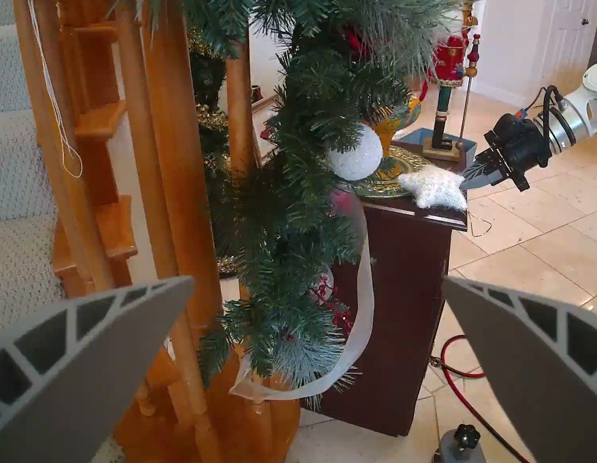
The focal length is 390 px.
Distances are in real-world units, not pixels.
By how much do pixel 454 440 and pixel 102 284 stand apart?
0.856 m

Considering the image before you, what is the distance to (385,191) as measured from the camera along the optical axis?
693 mm

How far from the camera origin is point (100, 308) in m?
0.089

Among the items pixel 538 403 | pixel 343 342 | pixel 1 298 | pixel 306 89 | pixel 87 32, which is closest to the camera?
pixel 538 403

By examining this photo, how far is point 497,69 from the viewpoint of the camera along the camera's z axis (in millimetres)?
3612

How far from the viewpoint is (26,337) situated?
0.072 meters

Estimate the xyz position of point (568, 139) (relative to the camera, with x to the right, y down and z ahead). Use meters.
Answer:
(0.436, -0.140, 0.559)

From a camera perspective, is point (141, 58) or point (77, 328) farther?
point (141, 58)

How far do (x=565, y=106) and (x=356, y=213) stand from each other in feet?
1.283

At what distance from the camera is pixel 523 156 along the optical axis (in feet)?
1.931

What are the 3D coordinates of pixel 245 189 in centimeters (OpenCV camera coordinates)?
(-5.8, -4.4, 42.5)

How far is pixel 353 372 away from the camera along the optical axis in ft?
3.062

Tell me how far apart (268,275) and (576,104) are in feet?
1.782

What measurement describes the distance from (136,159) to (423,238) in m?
0.486

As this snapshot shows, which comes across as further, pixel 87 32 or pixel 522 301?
pixel 87 32

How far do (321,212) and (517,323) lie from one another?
0.316m

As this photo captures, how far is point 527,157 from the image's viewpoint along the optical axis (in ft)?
1.925

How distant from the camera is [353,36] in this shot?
33.8 cm

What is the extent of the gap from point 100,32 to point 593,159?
10.335 ft

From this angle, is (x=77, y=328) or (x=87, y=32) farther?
(x=87, y=32)

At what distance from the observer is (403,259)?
70.5cm

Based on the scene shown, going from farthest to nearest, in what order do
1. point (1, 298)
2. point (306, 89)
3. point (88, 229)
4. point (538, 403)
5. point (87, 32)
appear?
point (87, 32), point (1, 298), point (88, 229), point (306, 89), point (538, 403)

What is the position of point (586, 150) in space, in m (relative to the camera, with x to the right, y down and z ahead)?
(2.249, -0.586, 2.678)
